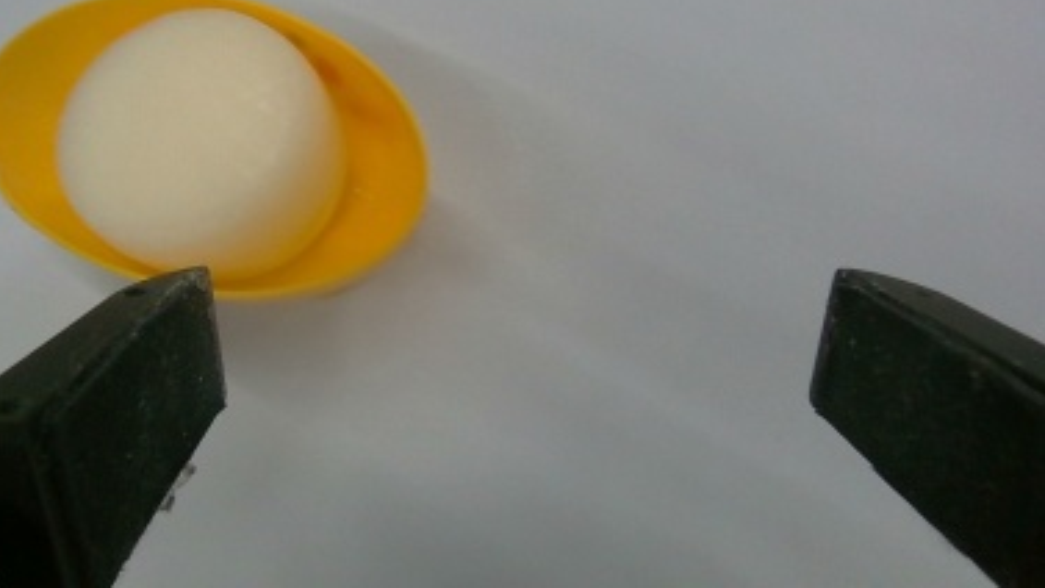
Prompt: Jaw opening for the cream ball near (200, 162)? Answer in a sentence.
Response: Side to side, the width of the cream ball near (200, 162) is about 0.067 m.

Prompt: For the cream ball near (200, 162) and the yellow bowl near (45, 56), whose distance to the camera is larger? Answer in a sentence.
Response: Seen from the camera, of the cream ball near (200, 162) and the yellow bowl near (45, 56) the further one is the yellow bowl.

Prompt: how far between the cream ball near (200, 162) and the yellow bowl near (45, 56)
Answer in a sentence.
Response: From the cream ball near (200, 162) to the yellow bowl near (45, 56) it is 0.071 m.

